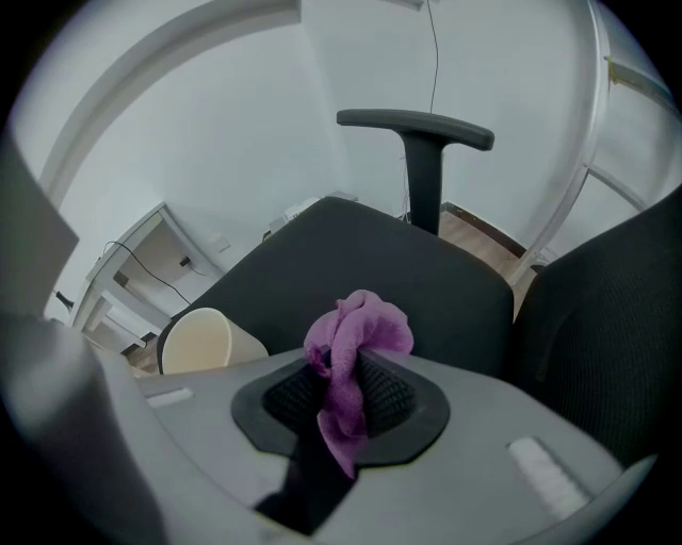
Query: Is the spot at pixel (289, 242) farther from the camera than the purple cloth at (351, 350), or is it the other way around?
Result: the spot at pixel (289, 242)
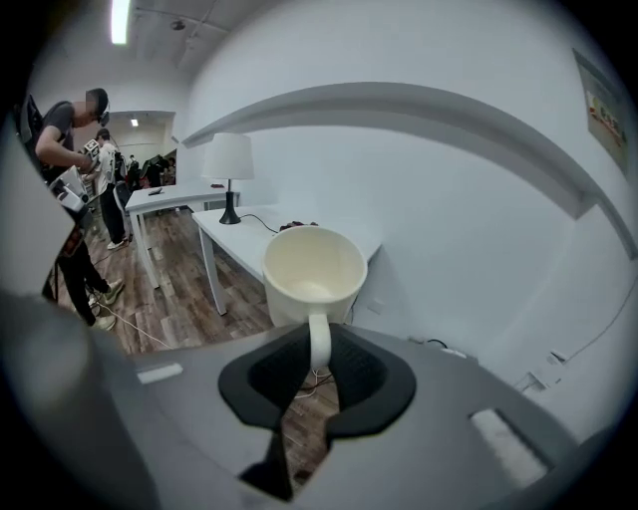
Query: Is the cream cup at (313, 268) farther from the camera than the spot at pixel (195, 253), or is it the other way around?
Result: the spot at pixel (195, 253)
